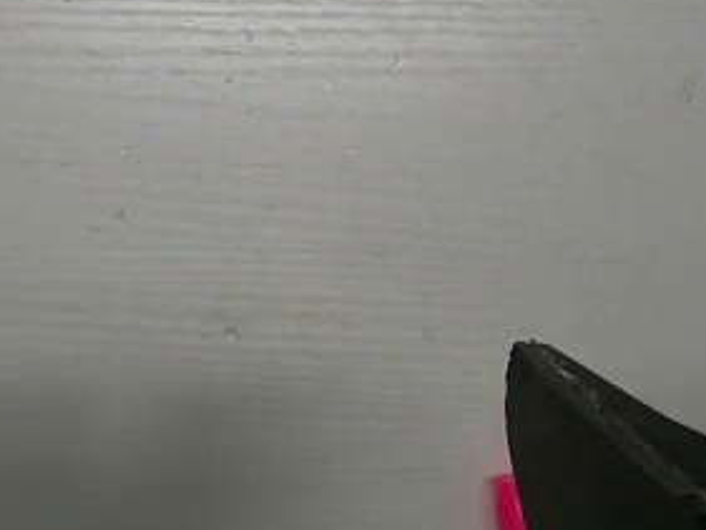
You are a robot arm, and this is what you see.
<question>Tell me if point (202, 503) is nearer to the camera than 13 cm.</question>
<answer>No.</answer>
<question>camera to point (219, 84) distance pls</question>
<answer>Point (219, 84) appears at a camera distance of 25.7 cm.</answer>
<question>Report the point-to-point distance between point (119, 275) and point (59, 1).</question>
<answer>distance from point (119, 275) to point (59, 1) is roughly 7.2 cm</answer>
<question>What depth does the camera see point (76, 232) at?</question>
<answer>The camera sees point (76, 232) at a depth of 25.3 cm.</answer>
<question>Say how far point (76, 232) is from point (76, 272).</question>
<answer>From point (76, 232) to point (76, 272) it is 1.1 cm.</answer>
<question>Estimate, in the real 3D scene, the distance from point (219, 84) to point (521, 36).</question>
<answer>The distance of point (219, 84) from point (521, 36) is about 8.3 cm.</answer>
<question>Work out how far point (521, 36) is from the camera's viewpoint.</question>
<answer>The distance from the camera to point (521, 36) is 27.1 cm.</answer>
